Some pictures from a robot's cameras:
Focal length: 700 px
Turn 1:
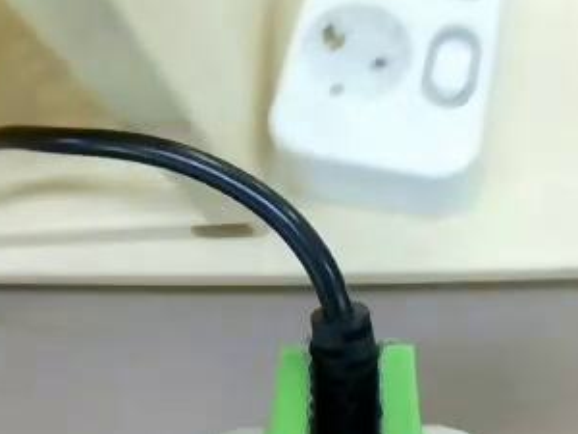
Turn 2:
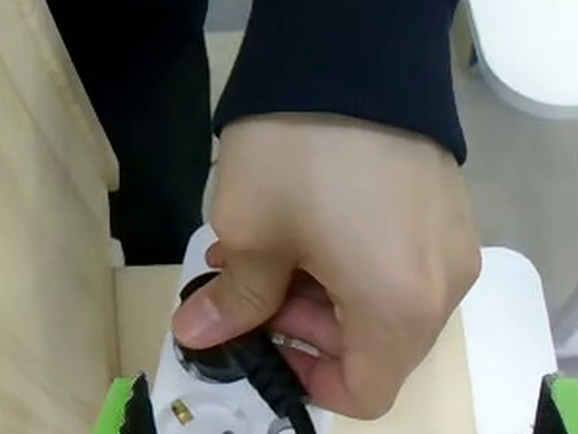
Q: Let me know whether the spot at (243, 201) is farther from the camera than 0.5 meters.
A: Nope.
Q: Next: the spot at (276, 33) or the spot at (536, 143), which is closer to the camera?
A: The spot at (276, 33).
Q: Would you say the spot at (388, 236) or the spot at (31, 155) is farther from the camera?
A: The spot at (31, 155).
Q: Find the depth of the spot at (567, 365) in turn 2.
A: About 1.225 meters.
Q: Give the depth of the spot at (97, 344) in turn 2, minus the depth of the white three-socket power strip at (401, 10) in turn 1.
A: 0.061 meters.
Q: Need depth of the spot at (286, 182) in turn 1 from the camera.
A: About 0.246 meters.
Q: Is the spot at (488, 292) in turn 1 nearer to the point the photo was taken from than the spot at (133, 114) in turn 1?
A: Nope.
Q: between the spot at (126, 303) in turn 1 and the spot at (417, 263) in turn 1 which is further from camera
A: The spot at (126, 303) in turn 1.
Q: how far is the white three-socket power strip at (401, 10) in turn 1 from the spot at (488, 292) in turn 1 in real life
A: About 0.127 meters.
